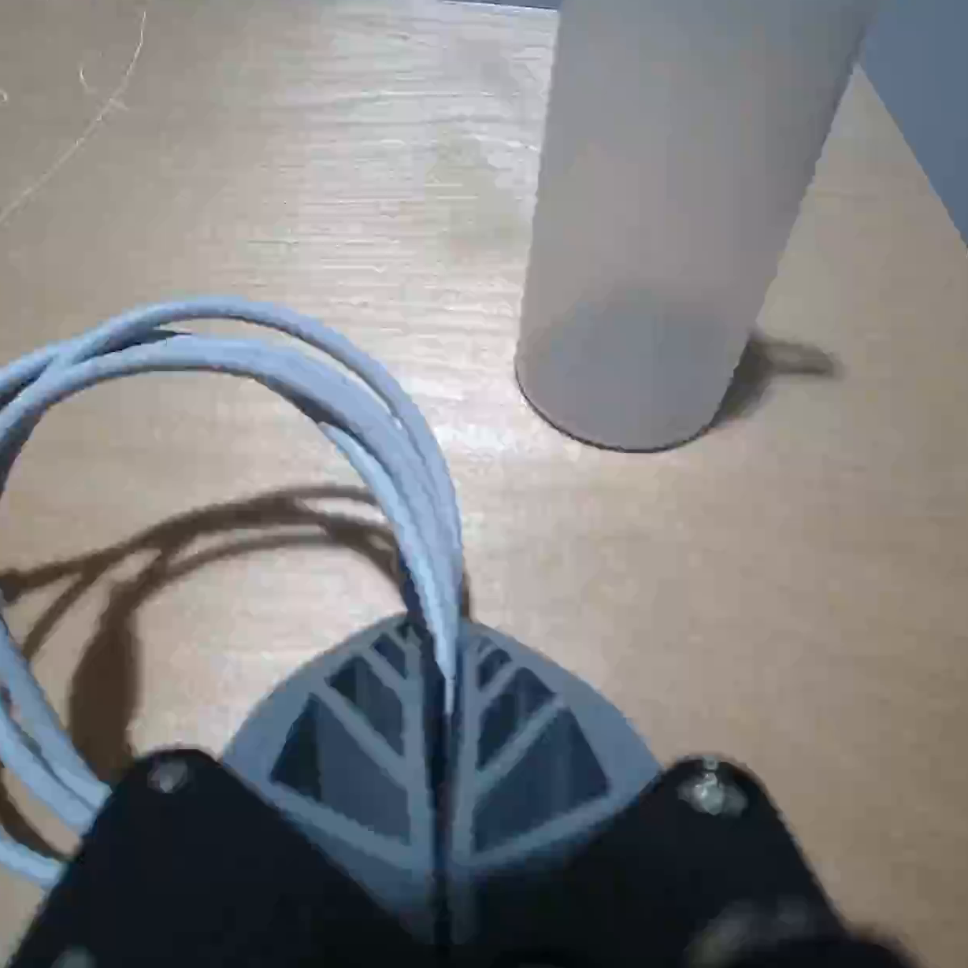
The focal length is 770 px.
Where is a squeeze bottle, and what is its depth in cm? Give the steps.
Position in the image: (696, 124)
Edges: (560, 18), (854, 62)
Apparent size = sqrt((854 - 560)**2 + (62 - 18)**2) = 297 px
Actual size ~ 4.7 cm
Distance from the camera = focal length * actual size / apparent size = 770 * 4.7 / 297 = 12.2 cm
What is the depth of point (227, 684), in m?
0.135
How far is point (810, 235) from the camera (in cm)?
23.6
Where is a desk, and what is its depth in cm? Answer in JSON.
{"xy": [805, 617], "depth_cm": 14.6}
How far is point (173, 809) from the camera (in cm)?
7.2
